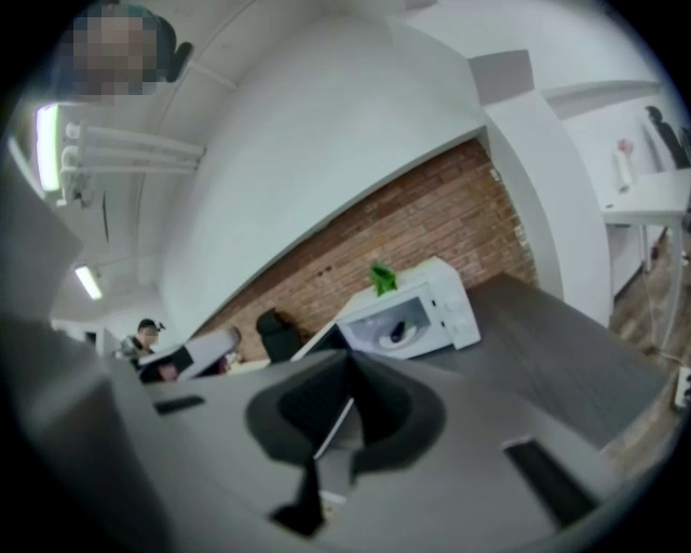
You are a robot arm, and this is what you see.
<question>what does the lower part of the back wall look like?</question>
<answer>it looks like reddish-brown brick.</answer>
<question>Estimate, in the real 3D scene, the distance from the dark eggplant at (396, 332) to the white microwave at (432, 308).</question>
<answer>194 millimetres</answer>
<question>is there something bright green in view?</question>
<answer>yes, there is</answer>
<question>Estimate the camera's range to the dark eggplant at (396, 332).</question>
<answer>580 millimetres</answer>
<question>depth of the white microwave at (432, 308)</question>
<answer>441 millimetres</answer>
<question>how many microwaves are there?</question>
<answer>just one</answer>
